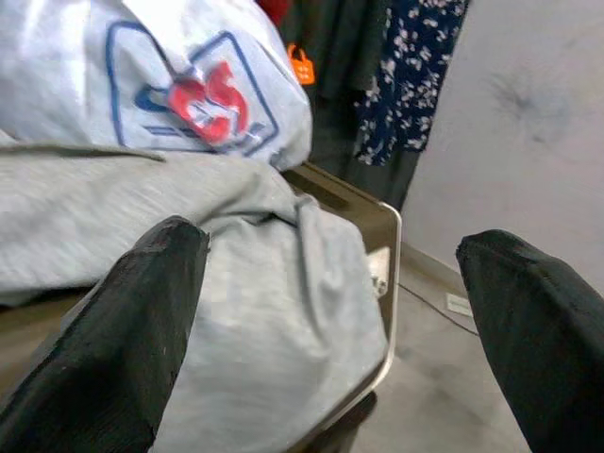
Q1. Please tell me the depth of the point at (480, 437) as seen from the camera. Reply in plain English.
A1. The z-distance from the camera to the point at (480, 437) is 91.8 centimetres.

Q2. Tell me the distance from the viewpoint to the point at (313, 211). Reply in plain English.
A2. The distance between the lens and the point at (313, 211) is 28.5 centimetres.

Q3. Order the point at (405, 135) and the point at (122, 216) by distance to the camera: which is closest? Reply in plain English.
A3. For the point at (405, 135) versus the point at (122, 216), closer to the camera is the point at (122, 216).

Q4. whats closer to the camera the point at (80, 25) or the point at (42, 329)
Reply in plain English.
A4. Of the point at (80, 25) and the point at (42, 329), the shallower in depth is the point at (42, 329).

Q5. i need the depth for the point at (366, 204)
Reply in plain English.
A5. From where the picture was taken, the point at (366, 204) is about 39.2 centimetres away.

